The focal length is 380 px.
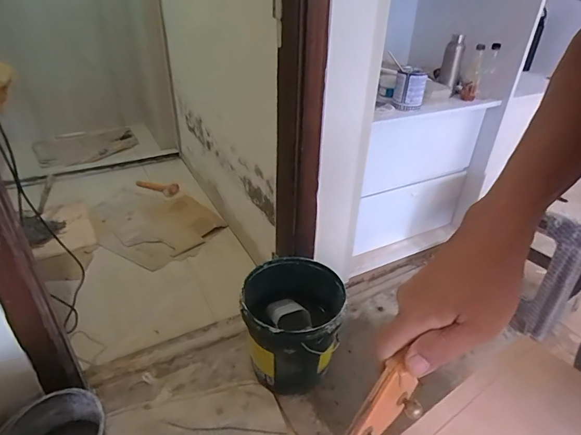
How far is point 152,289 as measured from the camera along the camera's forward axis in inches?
58.98

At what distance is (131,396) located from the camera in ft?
3.747

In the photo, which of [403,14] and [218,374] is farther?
[403,14]

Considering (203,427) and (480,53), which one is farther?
(480,53)

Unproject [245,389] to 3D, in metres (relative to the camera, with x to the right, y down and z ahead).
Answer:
(-0.136, 0.528, 1.162)

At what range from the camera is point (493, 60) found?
1.386 m

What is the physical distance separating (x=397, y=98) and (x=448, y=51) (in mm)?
316

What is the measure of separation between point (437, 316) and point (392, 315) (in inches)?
49.22

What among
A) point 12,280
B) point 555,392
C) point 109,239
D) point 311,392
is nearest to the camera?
point 555,392

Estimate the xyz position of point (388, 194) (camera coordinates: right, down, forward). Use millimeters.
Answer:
(395, -93, 1530)

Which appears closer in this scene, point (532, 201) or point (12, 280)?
point (532, 201)

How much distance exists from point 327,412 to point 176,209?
4.198ft

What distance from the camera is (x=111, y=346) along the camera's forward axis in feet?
4.432

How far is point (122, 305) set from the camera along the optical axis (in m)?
1.406

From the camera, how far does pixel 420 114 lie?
134.2 centimetres

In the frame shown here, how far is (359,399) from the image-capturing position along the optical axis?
3.965 ft

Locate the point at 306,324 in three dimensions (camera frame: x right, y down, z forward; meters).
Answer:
(0.049, 0.328, 1.164)

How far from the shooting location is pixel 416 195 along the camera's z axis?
161.5 cm

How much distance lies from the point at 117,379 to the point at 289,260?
0.649 m

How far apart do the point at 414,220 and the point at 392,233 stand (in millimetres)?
127

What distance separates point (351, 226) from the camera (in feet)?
4.410

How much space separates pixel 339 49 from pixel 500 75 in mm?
814

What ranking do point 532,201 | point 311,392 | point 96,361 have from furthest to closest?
point 96,361
point 311,392
point 532,201
